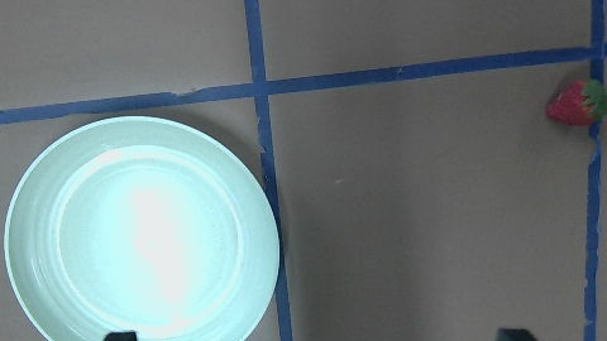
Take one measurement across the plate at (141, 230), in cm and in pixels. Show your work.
True size: about 19.7 cm
Opposite edges: (7, 212), (275, 279)
Size in pixels = sqrt((275 - 7)^2 + (279 - 212)^2) = 276 px
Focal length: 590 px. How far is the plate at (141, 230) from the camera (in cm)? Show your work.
Depth = focal length * true size / size in pixels = 590 * 19.7 / 276 = 42.1 cm
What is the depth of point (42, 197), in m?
0.426
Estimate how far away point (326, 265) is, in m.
0.453
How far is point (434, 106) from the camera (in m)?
0.425
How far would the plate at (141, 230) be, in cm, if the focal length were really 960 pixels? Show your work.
Depth = focal length * true size / size in pixels = 960 * 19.7 / 276 = 68.5 cm
